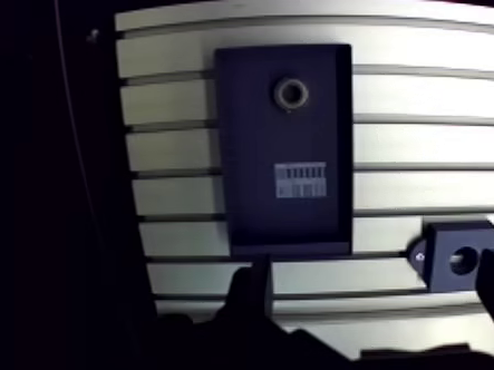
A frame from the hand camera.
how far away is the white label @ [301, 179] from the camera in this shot About 43.0 cm.
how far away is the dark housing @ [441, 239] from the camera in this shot About 43.6 cm.
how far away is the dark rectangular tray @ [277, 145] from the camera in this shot About 41.8 cm.
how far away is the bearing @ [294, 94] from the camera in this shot About 39.8 cm.
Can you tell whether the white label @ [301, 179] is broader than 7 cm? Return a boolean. False
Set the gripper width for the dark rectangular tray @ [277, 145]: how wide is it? About 12.8 cm.
